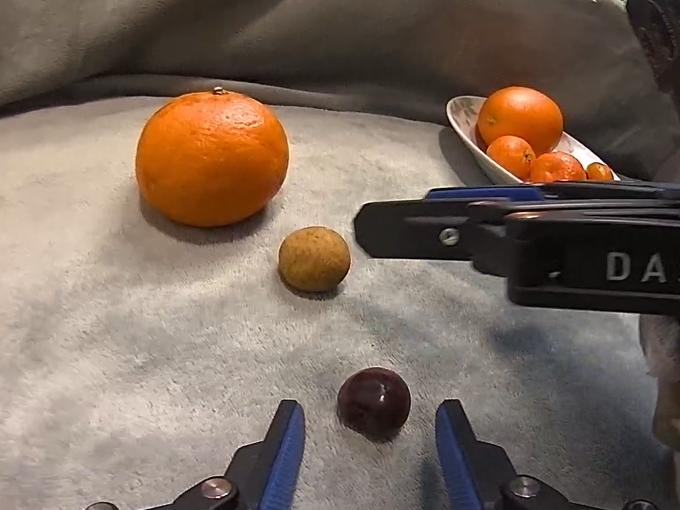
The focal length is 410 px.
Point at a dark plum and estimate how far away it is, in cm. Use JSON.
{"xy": [374, 403], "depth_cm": 12.3}
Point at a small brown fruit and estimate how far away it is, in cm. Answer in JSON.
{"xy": [315, 256], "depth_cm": 15.4}
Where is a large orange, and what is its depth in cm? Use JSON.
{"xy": [211, 159], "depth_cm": 14.2}
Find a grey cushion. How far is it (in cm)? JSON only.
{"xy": [48, 330], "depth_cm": 11.6}
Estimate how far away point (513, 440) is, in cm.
14.3
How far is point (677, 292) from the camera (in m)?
0.07
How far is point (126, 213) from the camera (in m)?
0.16
